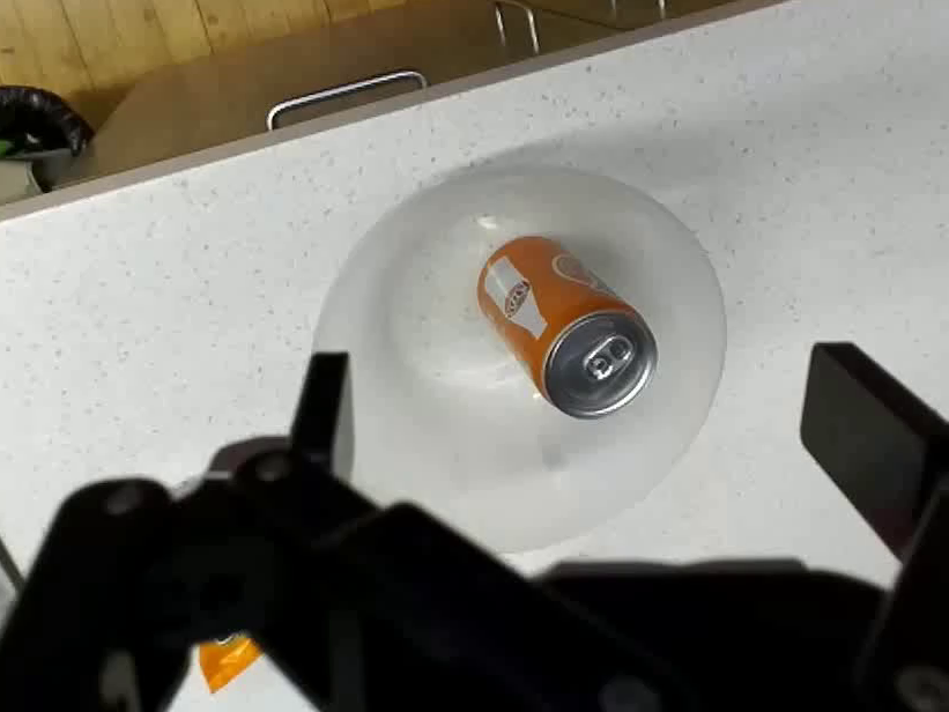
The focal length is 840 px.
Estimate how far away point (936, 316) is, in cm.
53.2
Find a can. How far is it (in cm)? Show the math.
Location: (575, 332)
Opposite edges: (524, 365), (604, 284)
Span in pixels = √((604 − 524)² + (365 − 284)²) = 114 px
Physical span ≈ 5.1 cm
Depth = focal length × physical span ÷ span in pixels = 840 × 5.1 ÷ 114 = 37.6 cm
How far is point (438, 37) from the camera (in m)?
0.894
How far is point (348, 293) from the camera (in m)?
0.362
